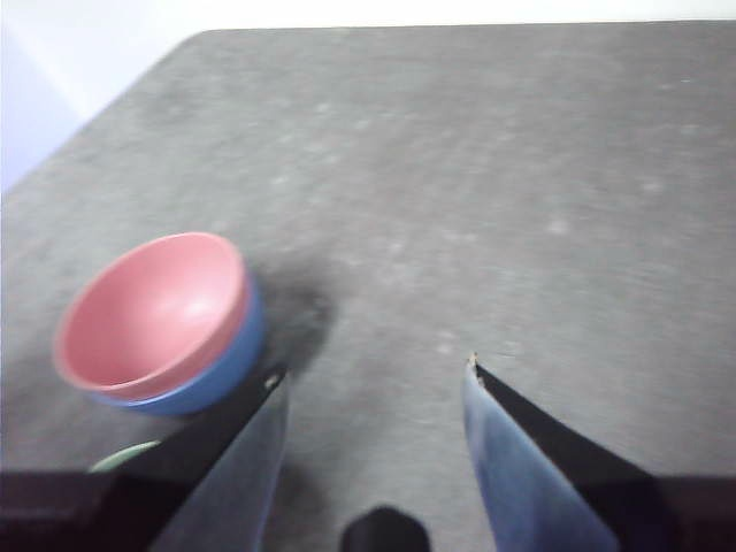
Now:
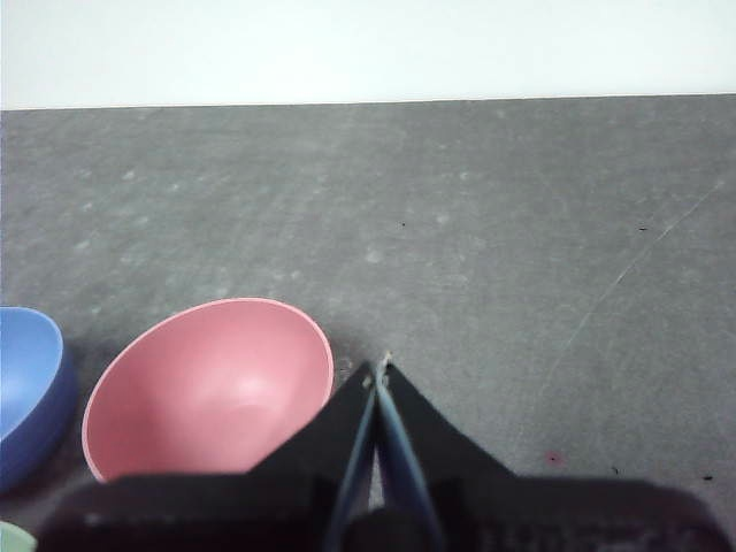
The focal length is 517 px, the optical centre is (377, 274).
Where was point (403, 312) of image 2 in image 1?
[584, 299]
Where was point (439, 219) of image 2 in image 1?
[647, 186]
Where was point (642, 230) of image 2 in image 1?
out of view
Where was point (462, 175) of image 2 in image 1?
[686, 128]
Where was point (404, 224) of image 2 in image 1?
[601, 189]
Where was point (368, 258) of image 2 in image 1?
[553, 227]
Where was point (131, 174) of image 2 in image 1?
[324, 106]
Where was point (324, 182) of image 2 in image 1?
[515, 127]
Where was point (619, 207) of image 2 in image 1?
out of view
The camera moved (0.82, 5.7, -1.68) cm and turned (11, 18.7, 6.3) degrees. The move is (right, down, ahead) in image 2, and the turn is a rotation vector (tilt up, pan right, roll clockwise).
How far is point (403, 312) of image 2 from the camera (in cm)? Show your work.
In image 1: (584, 299)
Lens distortion: small
Corrected for the turn = (584, 299) rotated by (-11, -18.7, -6.3) degrees = (414, 383)
Shift in y = 383 - 312 = 71 px
Pixels from centre = 383 - 274 = 109 px
Depth = (focal length * move down - pixels from centre * move ahead) / shift = (517 * 5.7 - 109 * (-1.68)) / 71 = (2946.9 - (-183.12)) / 71 = 3130.02 / 71 = 44.1 cm
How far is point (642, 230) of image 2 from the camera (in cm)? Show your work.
In image 1: out of view, so can't triangulate
Depth by eye ~ 48.5 cm
